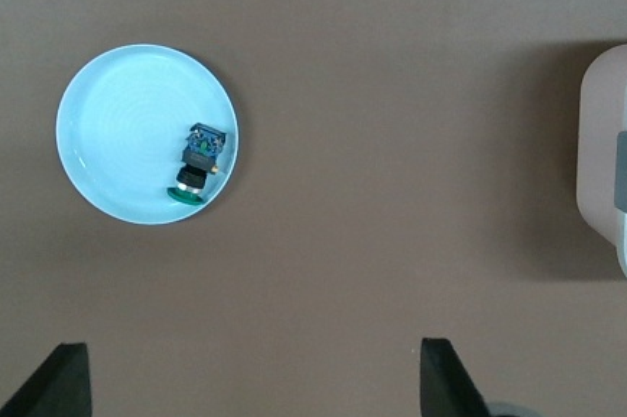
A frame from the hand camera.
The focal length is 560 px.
### Would taping a card over the right half of the image leave the blue-green switch mostly uncovered?
Yes

### If this photo were mirrored left to right, would the blue plate located at (116, 147) end up on the right half?
Yes

### If the photo were mistakenly rotated 180 degrees and then flipped top-to-bottom, which side of centre would the blue-green switch be on, right or left?
Right

